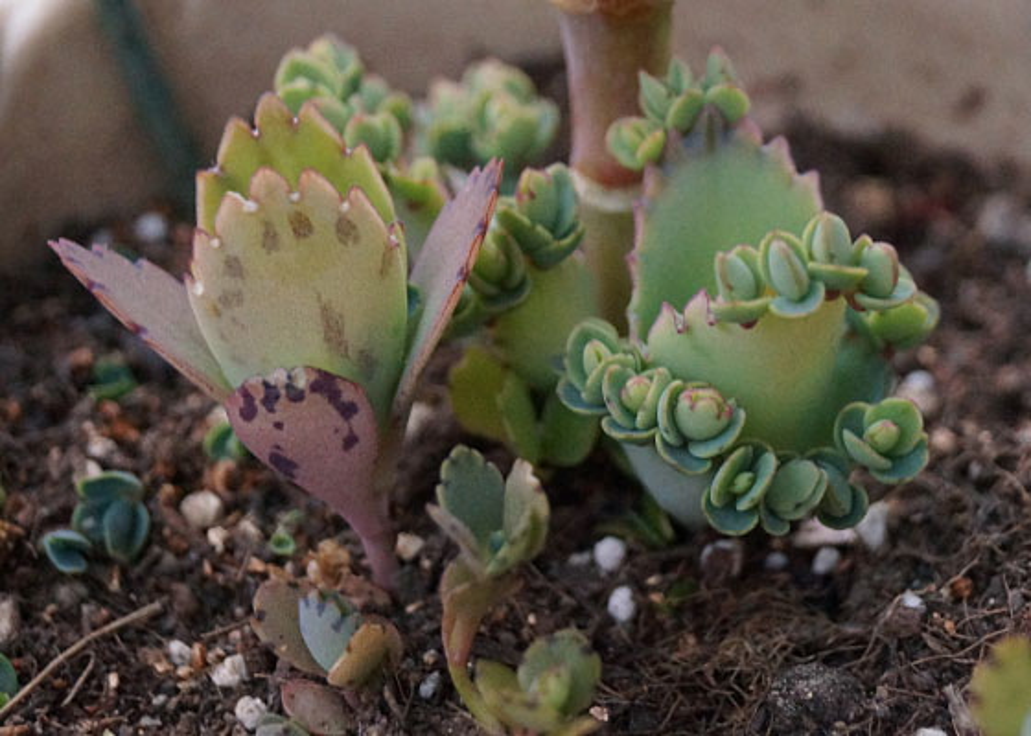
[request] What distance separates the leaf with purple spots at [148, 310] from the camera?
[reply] 168 mm
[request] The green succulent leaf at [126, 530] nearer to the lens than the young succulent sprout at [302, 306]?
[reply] no
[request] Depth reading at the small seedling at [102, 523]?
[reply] 194 mm
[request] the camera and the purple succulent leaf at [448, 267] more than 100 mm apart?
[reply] yes
